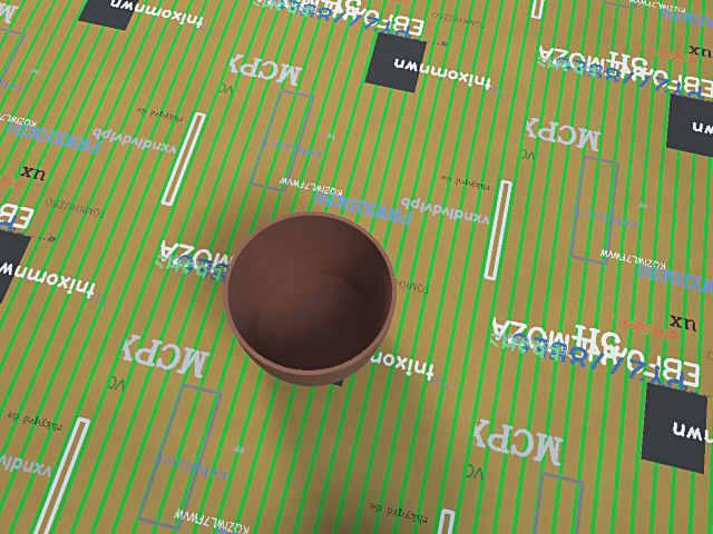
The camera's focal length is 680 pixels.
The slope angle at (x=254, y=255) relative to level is 87°.
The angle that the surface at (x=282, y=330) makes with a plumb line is 90°.
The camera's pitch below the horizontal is 69°.
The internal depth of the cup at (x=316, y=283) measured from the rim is 60 millimetres.
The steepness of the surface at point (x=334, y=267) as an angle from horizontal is 76°.
